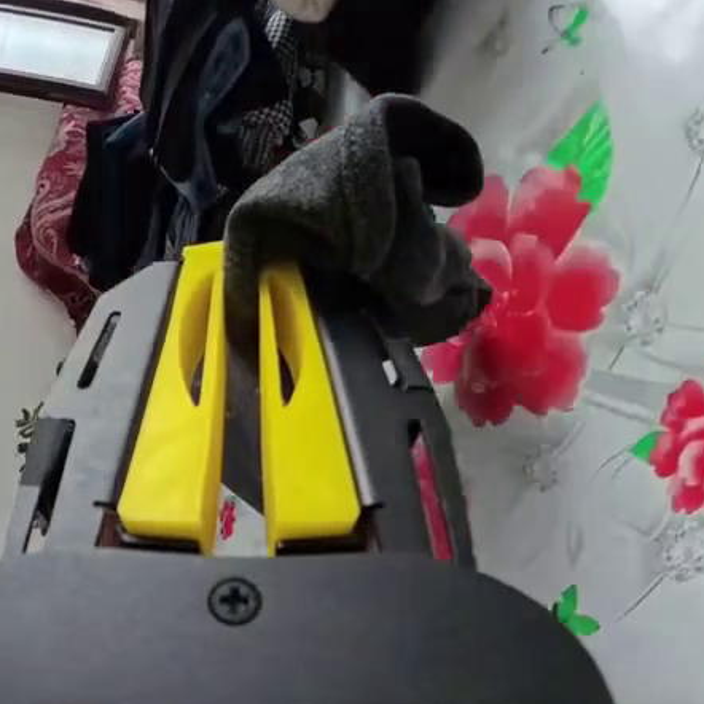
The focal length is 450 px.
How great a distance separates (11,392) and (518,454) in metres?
1.63

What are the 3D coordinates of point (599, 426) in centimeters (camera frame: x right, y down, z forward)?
(15.7, 5.1, 27.1)

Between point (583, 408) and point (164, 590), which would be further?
point (583, 408)

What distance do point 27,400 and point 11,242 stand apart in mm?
662

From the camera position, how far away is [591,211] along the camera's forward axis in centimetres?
28.2

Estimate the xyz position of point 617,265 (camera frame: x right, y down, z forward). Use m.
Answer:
(0.172, -0.045, 0.266)

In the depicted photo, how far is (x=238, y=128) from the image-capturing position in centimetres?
56.9

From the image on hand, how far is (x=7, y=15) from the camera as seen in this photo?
119.1cm

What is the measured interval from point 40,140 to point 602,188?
219.4 centimetres

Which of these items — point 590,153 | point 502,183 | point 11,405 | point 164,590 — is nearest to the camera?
point 164,590

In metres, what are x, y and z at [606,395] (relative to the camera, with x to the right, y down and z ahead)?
(0.160, 0.033, 0.270)

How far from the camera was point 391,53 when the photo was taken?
1.422ft

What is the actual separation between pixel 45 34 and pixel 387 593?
2.27 meters

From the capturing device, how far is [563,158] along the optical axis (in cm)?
30.0

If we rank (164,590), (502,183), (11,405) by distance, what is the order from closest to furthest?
1. (164,590)
2. (502,183)
3. (11,405)

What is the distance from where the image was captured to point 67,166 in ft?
4.13

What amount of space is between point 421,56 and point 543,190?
0.26m

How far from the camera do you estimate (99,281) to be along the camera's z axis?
2.926 ft

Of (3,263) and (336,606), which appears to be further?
(3,263)

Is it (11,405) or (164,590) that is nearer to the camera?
(164,590)

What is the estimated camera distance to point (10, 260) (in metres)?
1.38

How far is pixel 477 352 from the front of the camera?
367mm

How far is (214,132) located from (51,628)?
2.101ft
